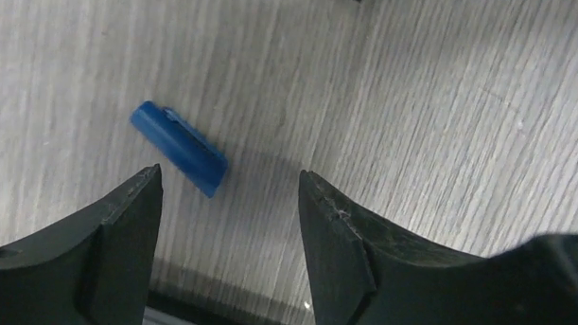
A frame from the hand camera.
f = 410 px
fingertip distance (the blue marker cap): 0.03 m
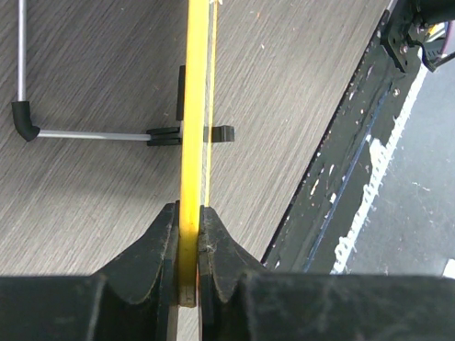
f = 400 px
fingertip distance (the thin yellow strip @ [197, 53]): 0.06 m
